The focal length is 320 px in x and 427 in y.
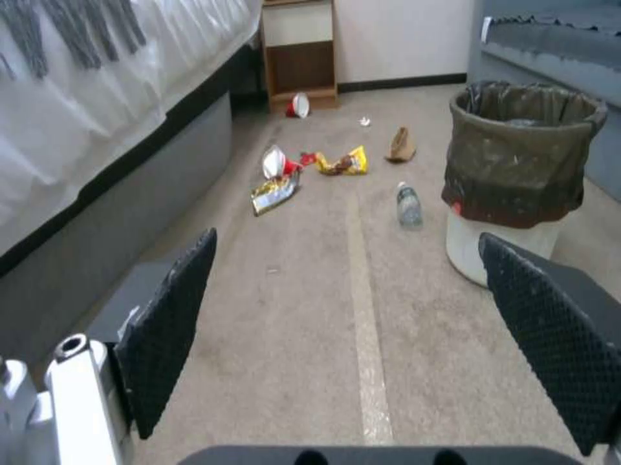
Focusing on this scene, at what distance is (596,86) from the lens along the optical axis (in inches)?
33.30

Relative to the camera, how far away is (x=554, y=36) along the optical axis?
1.015m

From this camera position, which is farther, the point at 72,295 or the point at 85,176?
the point at 72,295

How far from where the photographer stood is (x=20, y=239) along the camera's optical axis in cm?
43.5

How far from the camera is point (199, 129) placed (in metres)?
1.018

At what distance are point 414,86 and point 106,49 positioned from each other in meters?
1.704

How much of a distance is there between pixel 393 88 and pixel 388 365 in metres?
1.659

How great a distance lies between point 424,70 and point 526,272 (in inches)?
78.95

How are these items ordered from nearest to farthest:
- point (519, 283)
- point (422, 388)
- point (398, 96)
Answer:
point (519, 283), point (422, 388), point (398, 96)

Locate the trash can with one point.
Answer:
(517,174)

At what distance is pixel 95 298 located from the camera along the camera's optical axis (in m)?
0.696

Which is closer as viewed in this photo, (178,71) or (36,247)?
(36,247)

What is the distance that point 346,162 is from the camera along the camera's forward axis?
1.069m

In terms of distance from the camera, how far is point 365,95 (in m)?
1.820

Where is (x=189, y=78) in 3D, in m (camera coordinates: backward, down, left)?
(-0.884, -0.331, 0.343)

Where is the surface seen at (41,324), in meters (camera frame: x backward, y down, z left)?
(-0.582, 0.125, 0.503)

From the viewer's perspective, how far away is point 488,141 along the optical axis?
523 mm

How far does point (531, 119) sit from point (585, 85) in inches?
16.03
